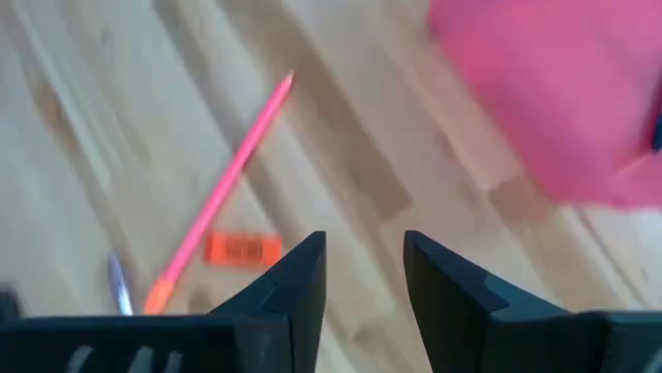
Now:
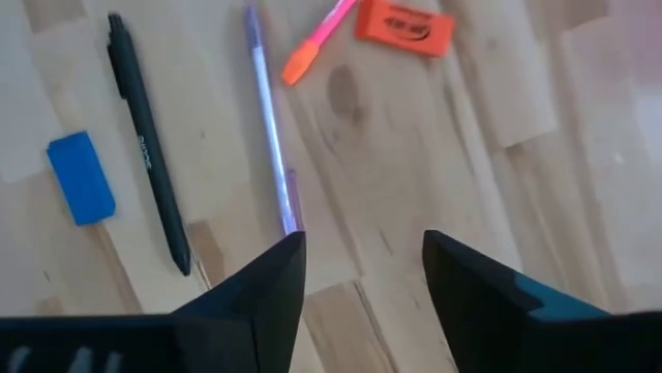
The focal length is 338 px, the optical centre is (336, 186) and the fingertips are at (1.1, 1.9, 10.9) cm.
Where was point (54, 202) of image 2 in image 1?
out of view
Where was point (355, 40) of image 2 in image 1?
[205, 267]
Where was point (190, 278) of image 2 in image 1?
out of view
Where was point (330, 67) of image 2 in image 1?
[189, 290]
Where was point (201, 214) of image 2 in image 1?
out of view
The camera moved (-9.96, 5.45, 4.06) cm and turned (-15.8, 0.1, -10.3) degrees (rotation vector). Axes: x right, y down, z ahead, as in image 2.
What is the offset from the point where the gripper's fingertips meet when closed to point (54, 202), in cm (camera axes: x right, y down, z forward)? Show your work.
Same point in image 1: out of view, so can't triangulate
Depth by eye ≈ 19.0 cm
Right of the camera ≈ -16.1 cm
Down from the camera ≈ 0.9 cm
Offset = (right, down, depth) - fingertips = (-16.1, 0.9, 19.0) - (1.1, 1.9, 10.9) = (-17.2, -1.0, 8.1) cm
Between the fingers? no
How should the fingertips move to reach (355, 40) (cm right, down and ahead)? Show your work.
Same point in image 1: (205, 267)
Lens distortion: small
Corrected for the turn = (205, 267) rotated by (15.8, -0.1, 10.3) degrees = (203, 149)
Parallax in x = 203 - 355 = -152 px
Pixels from centre = 203 - 336 = -133 px
Depth = (focal length * move right - pixels from centre * move ahead) / parallax = (338 * (-9.96) - (-133) * 4.06) / (-152) = (-3366.48 - (-539.98)) / (-152) = -2826.5 / (-152) = 18.6 cm
Right of the camera = (x - centre x) * depth / focal length = (355 - 336) * 18.6 / 338 = 1.0 cm
Down from the camera = (y - centre y) * depth / focal length = (40 - 186) * 18.6 / 338 = -8.0 cm
Offset = (right, down, depth) - fingertips = (1.0, -8.0, 18.6) - (1.1, 1.9, 10.9) = (-0.1, -9.9, 7.7) cm
Between the fingers? no
